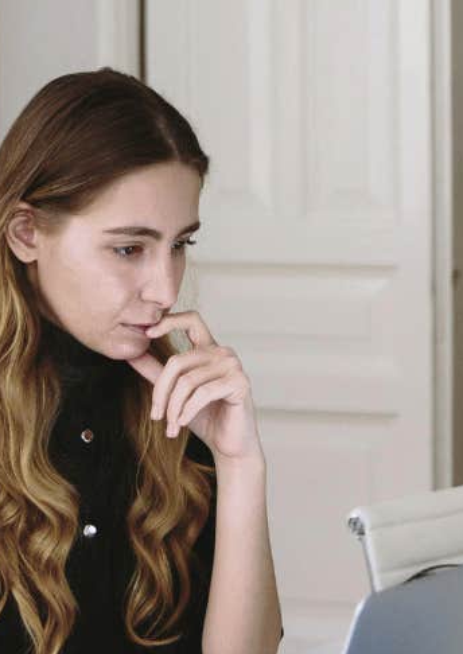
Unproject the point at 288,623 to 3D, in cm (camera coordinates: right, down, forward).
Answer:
(12, 62, 388)

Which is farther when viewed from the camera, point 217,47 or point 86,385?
point 217,47

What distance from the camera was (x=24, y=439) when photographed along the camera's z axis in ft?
5.76

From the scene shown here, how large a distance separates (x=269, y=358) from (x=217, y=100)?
57cm

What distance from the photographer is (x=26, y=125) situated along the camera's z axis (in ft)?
6.03

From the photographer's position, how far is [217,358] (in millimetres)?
1743

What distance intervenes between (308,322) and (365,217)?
0.25 m

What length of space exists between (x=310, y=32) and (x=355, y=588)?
3.87 ft

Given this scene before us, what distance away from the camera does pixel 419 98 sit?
376 cm

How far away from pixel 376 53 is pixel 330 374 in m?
0.67

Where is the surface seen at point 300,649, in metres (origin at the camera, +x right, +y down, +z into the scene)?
(0.08, 0.35, 2.00)

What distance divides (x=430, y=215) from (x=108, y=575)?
207cm

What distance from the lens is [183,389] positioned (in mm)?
1721

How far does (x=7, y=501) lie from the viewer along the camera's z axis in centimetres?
173

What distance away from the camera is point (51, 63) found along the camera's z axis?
3959 millimetres

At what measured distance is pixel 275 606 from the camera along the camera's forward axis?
1.80 m

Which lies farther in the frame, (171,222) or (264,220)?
(264,220)

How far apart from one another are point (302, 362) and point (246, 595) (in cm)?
213

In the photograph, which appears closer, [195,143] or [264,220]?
[195,143]

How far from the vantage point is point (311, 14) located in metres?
3.86

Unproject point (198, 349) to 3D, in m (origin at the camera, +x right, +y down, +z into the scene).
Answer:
(-0.03, 0.02, 1.77)
